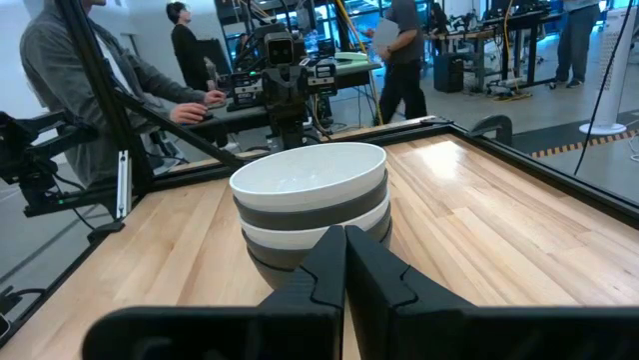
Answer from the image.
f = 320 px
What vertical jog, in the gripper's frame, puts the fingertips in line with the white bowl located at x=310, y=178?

0.071 m down

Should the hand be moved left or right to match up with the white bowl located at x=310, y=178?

left

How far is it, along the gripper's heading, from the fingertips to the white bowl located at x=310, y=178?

0.254 m

